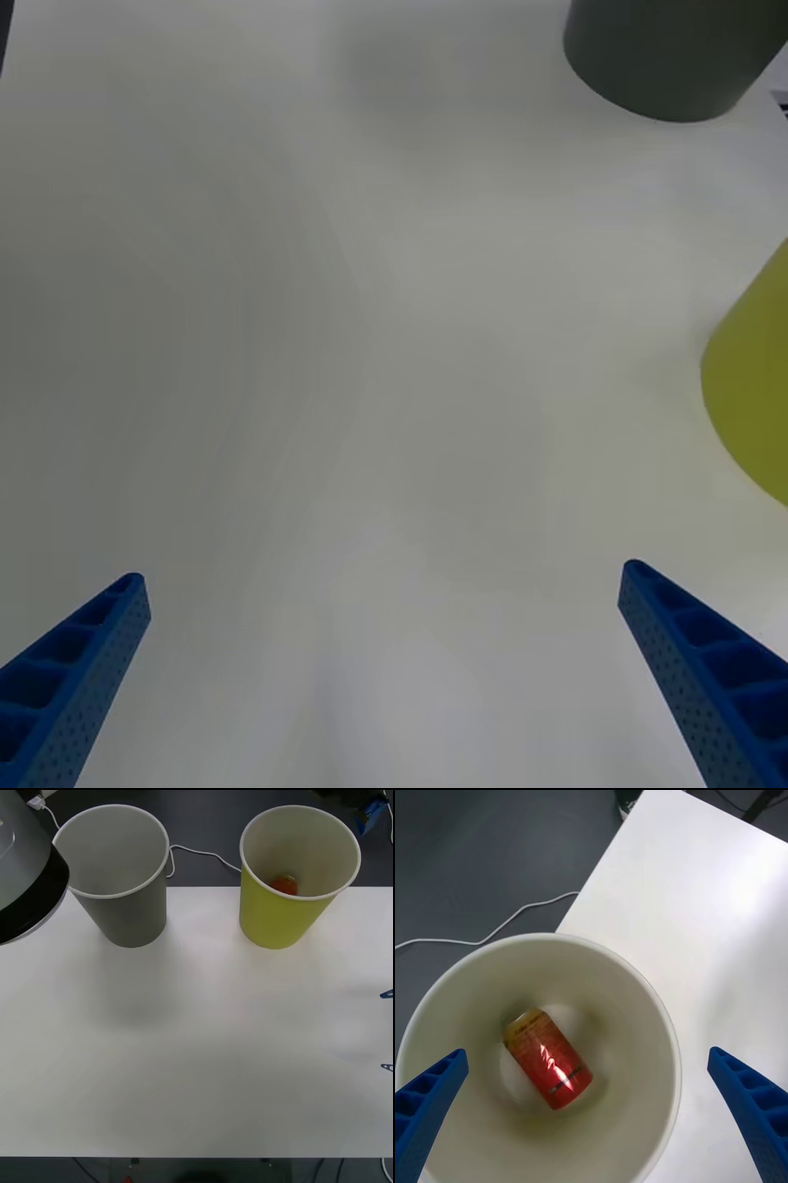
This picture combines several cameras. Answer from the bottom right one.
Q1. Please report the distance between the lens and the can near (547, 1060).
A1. The camera is 0.381 meters from the can near (547, 1060).

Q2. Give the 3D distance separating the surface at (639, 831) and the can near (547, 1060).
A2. Around 0.425 meters, point to point.

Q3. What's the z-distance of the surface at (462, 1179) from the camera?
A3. 0.239 meters from the camera.

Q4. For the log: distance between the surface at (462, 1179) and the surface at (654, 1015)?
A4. My estimate is 0.186 meters.

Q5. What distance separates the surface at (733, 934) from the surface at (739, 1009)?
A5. Straight line: 0.124 meters.

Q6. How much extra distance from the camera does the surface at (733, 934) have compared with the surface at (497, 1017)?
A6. It's 0.151 meters farther away.

